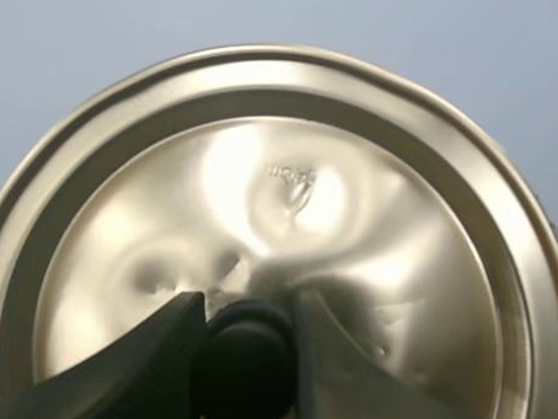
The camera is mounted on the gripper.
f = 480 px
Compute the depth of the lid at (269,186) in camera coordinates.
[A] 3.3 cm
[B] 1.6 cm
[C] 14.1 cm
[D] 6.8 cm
C
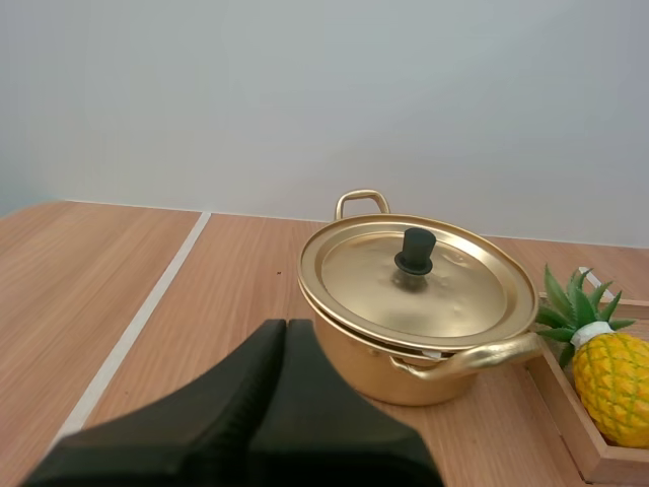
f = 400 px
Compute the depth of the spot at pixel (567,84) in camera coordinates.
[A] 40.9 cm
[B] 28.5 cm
A
